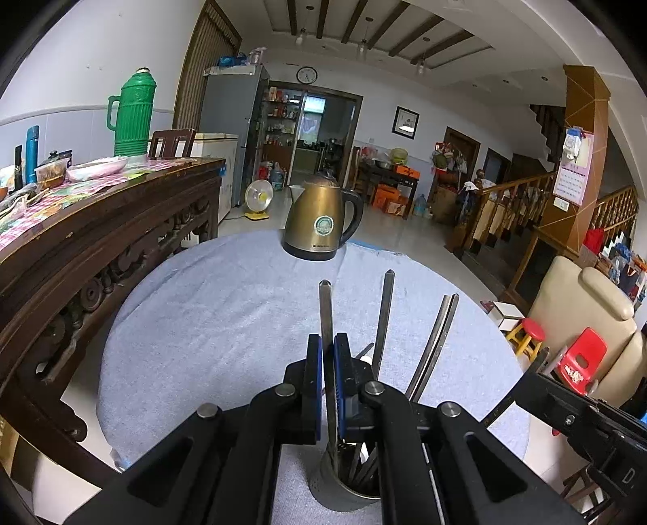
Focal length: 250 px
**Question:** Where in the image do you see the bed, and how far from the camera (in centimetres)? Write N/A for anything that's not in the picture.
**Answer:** N/A

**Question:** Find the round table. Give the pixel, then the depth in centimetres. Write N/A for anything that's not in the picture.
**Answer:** (227, 315), 41.1 cm

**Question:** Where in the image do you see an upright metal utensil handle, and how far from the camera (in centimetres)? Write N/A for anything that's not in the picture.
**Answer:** (326, 307), 12.4 cm

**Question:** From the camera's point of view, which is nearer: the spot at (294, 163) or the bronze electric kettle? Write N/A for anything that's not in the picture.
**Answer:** bronze electric kettle

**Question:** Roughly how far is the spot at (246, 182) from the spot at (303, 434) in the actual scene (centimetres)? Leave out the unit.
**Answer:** 325.1

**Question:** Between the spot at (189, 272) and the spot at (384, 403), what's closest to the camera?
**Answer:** spot at (384, 403)

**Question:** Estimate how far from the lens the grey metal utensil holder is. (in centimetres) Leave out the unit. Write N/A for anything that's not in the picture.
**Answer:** 14.9

